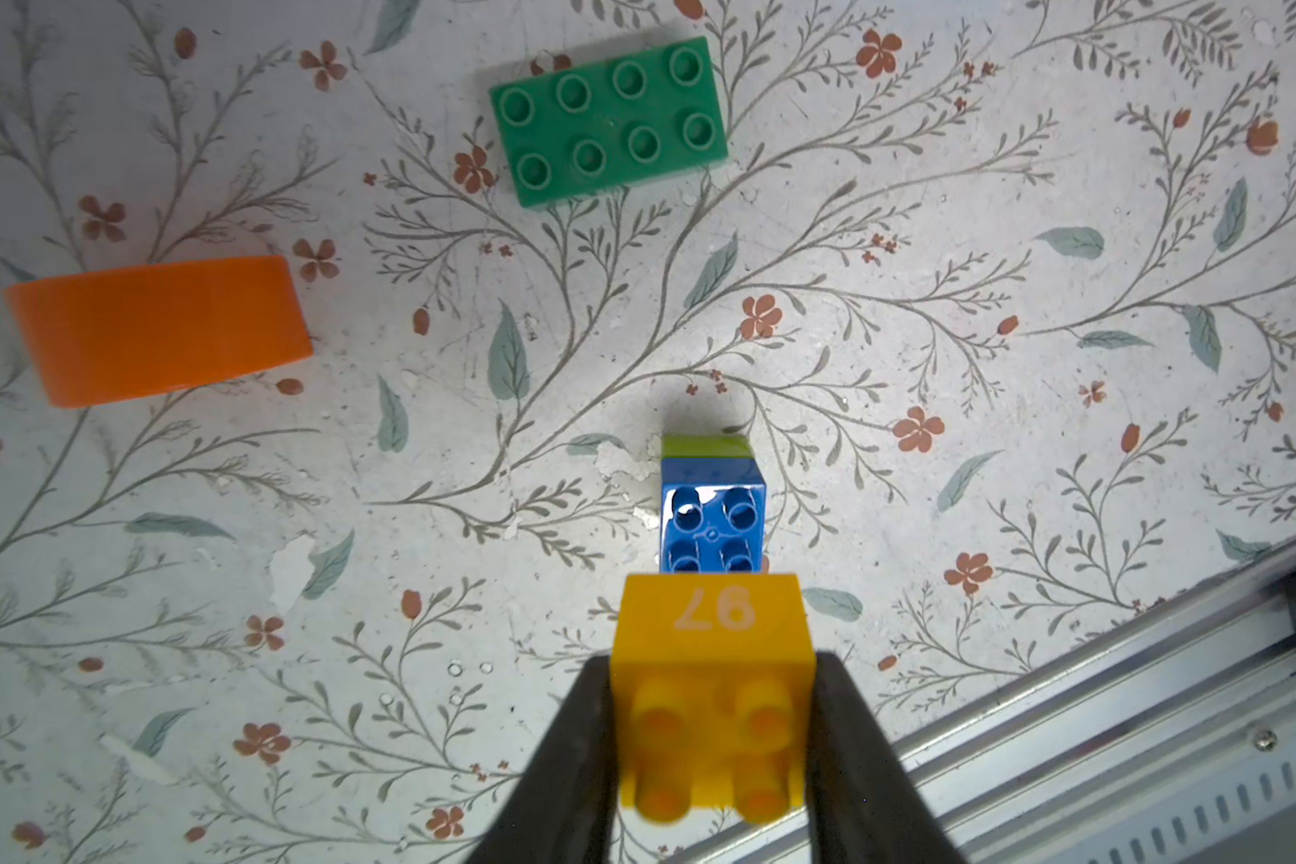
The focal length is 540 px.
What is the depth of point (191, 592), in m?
0.19
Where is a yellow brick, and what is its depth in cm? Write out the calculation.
Position in the image: (711, 641)
Endpoints: (613, 697), (810, 698)
Apparent size = √((810 - 613)² + (698 - 697)²) = 197 px
Real size ≈ 2.9 cm
Depth = focal length · real size / apparent size = 540 · 2.9 / 197 = 7.9 cm
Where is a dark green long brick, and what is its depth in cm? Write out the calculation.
Position in the image: (610, 123)
Endpoints: (505, 149), (717, 98)
Apparent size = √((717 - 505)² + (149 - 98)²) = 218 px
Real size ≈ 6.3 cm
Depth = focal length · real size / apparent size = 540 · 6.3 / 218 = 15.6 cm
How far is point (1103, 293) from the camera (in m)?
0.20
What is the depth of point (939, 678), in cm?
22.6
